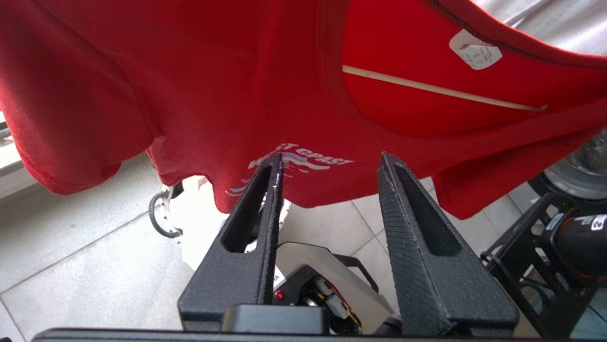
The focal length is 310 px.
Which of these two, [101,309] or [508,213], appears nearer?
[101,309]

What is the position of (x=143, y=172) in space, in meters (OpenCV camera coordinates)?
(-0.628, -0.017, 1.197)

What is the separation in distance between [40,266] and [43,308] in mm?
142

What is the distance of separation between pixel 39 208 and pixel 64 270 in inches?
9.33

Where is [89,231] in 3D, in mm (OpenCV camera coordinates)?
(-778, 199, 1106)

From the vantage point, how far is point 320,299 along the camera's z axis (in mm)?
1103

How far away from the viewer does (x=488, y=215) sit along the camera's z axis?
164.1cm

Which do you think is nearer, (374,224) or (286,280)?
(286,280)

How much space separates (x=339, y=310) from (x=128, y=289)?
768 mm

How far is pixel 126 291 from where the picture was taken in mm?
1102

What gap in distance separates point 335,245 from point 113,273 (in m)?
0.867

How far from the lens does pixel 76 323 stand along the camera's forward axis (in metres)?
1.020

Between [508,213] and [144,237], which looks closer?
[144,237]

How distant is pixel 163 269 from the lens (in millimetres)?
1151

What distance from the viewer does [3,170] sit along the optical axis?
0.851m

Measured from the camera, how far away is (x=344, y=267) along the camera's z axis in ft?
3.593

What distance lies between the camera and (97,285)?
3.543 ft

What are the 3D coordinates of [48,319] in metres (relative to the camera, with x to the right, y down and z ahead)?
(-0.854, 0.477, 1.021)

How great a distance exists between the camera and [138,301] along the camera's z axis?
3.629 ft

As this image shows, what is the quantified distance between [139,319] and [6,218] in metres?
0.565

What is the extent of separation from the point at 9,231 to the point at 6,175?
28.4 centimetres
